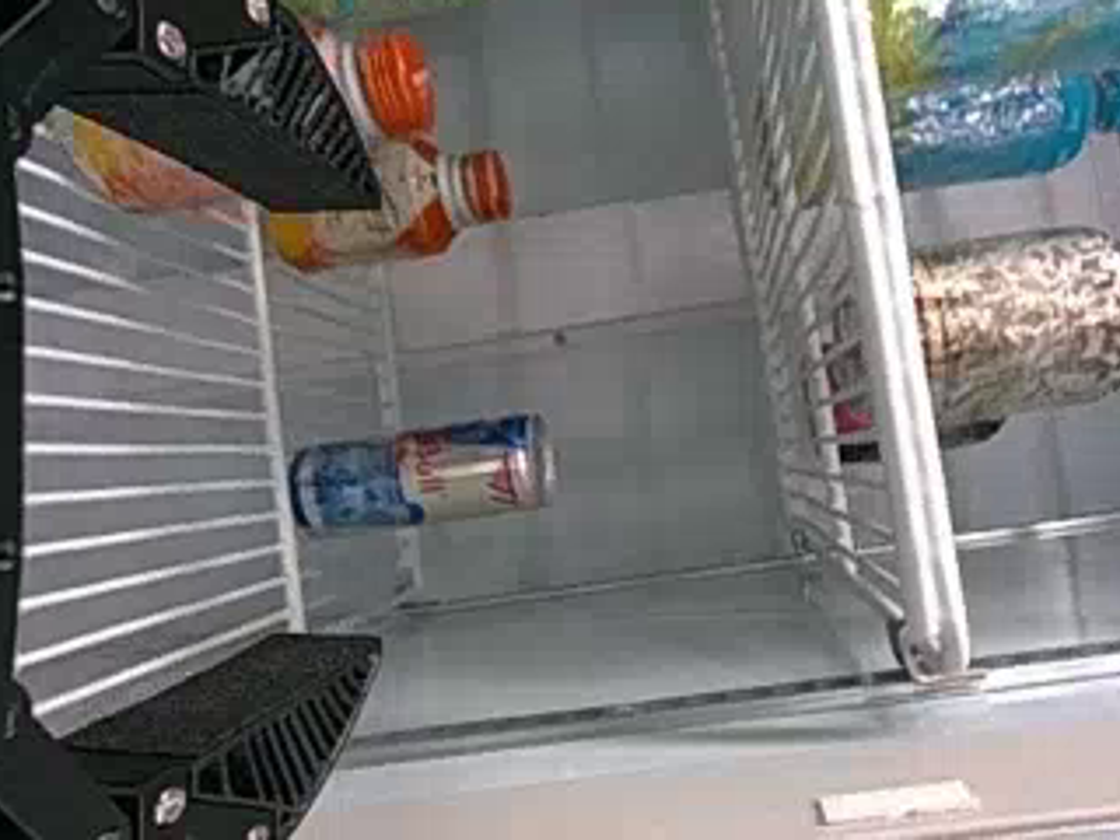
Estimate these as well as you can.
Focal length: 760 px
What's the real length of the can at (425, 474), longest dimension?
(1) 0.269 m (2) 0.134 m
2
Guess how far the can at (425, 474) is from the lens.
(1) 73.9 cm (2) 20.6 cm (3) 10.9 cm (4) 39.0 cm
4
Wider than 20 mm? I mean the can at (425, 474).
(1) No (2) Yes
2
